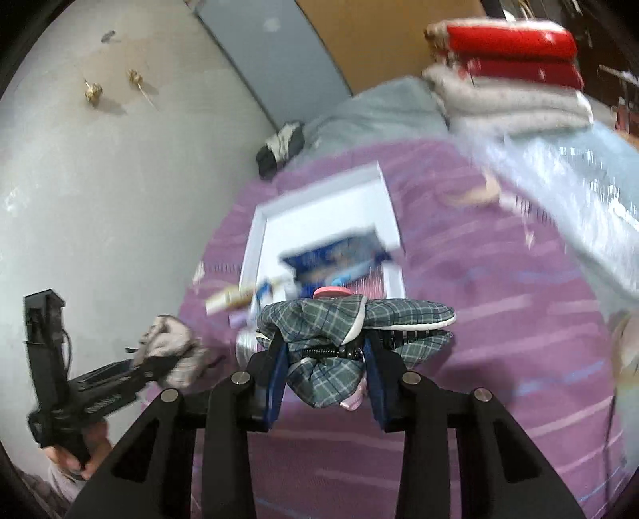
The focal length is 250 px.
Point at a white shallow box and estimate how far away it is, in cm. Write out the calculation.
Pixel: (351, 201)
Opposite edges: (246, 246), (391, 204)
Span in the image = sqrt((391 - 246)**2 + (246 - 204)**2) = 151 px
Physical span ~ 27.5 cm
Distance = focal length * physical span / span in the image = 250 * 27.5 / 151 = 45.5 cm
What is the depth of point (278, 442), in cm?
20.2
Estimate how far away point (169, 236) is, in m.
0.573
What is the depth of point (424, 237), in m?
0.313
